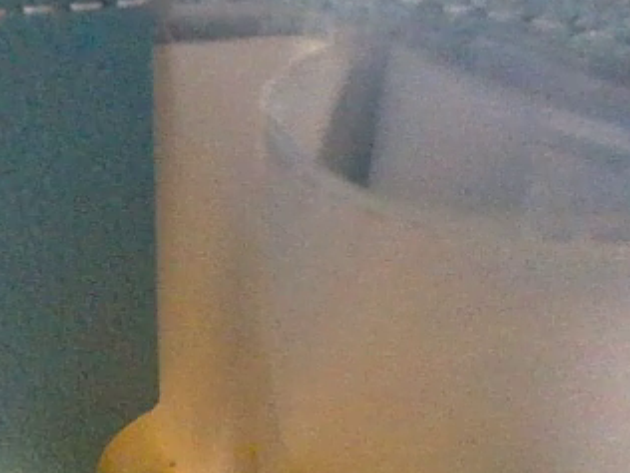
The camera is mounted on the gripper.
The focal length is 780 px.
point (511, 110) distance to camera (meters)	0.056
point (172, 240) observed depth (meters)	0.069
point (487, 188) camera distance (meters)	0.059
point (124, 90) range from camera (meters)	0.061
point (613, 426) depth from viewpoint (meters)	0.066
